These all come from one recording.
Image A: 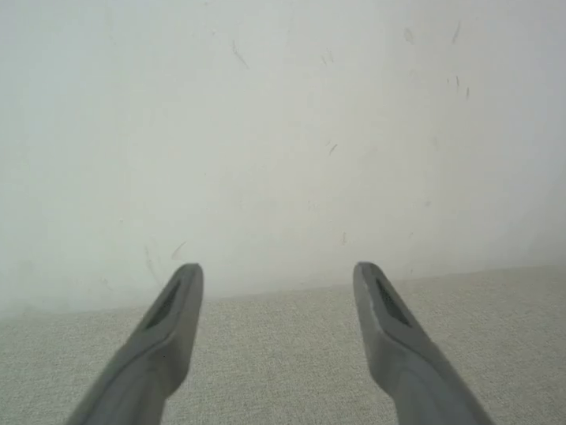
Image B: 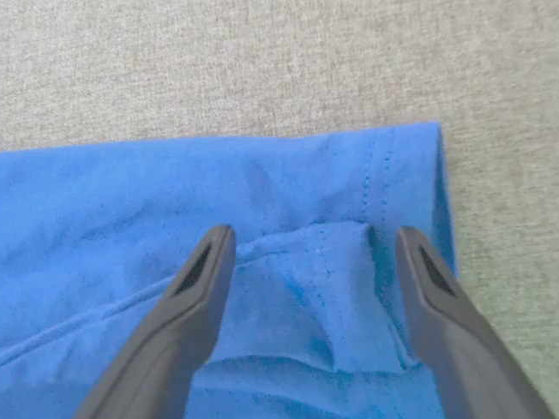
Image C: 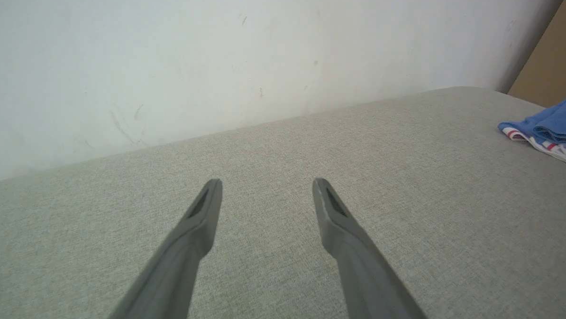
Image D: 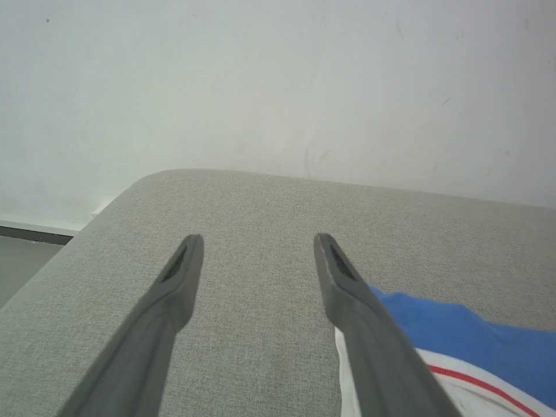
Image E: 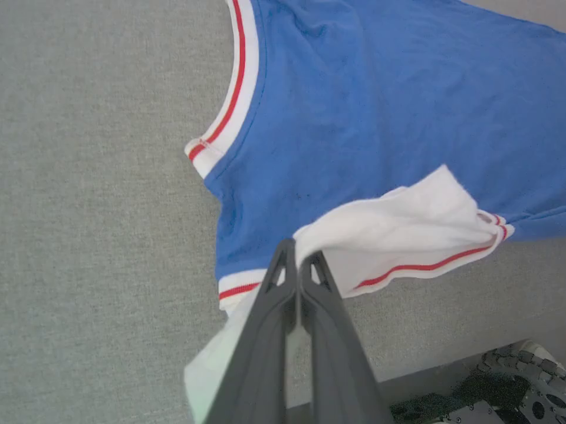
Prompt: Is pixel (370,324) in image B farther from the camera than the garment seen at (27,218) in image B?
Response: no

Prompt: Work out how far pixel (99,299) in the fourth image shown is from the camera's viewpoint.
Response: The camera is 24.6 cm from pixel (99,299) in the fourth image shown.

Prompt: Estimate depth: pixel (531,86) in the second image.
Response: Close to 12.0 cm.

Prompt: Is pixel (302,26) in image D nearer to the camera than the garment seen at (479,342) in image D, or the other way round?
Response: It's the garment seen at (479,342) in image D.

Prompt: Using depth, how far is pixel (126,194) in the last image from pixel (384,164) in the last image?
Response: Just about 18.6 cm.

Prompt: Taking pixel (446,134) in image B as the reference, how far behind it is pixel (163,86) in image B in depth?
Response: It's 3.1 cm deeper.

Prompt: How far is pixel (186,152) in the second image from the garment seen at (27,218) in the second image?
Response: It comes to 6.5 cm.

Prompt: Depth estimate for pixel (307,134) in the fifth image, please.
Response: Roughly 22.4 cm from the viewpoint.

